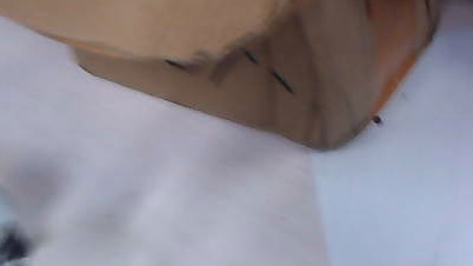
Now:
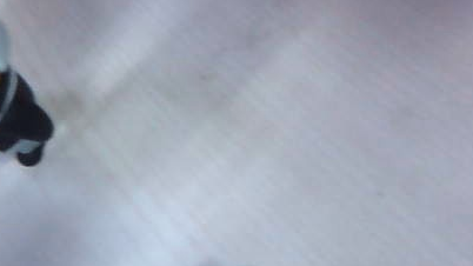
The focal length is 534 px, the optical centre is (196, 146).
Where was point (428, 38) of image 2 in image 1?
[216, 187]
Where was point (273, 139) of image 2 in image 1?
[144, 243]
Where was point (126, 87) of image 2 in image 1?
[69, 225]
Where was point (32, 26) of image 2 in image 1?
[16, 198]
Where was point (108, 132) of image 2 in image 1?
[60, 249]
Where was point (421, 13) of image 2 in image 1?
[213, 176]
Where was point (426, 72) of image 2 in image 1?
[215, 203]
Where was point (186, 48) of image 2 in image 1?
[100, 202]
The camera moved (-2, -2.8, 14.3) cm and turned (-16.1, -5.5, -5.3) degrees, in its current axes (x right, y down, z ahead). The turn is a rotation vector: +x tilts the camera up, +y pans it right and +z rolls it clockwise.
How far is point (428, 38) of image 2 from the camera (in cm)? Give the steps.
Match in image 1: (216, 187)
Lens distortion: small
Without the rotation = (216, 187) rotated by (16.1, 5.5, 5.3) degrees = (272, 39)
Disparity in x = 272 - 428 = -156 px
Pixels from centre = 272 - 196 = 76 px
Depth = (focal length * move right - pixels from centre * move ahead) / disparity = (534 * (-2) - 76 * 14.3) / (-156) = (-1068 - 1086.8) / (-156) = -2154.8 / (-156) = 13.8 cm
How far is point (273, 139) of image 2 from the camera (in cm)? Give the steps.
Match in image 1: (144, 243)
Lens distortion: small
Without the rotation = (144, 243) rotated by (16.1, 5.5, 5.3) degrees = (194, 89)
Disparity in x = 194 - 273 = -79 px
Pixels from centre = 194 - 196 = -2 px
Depth = (focal length * move right - pixels from centre * move ahead) / disparity = (534 * (-2) - (-2) * 14.3) / (-79) = (-1068 - (-28.6)) / (-79) = -1039.4 / (-79) = 13.2 cm
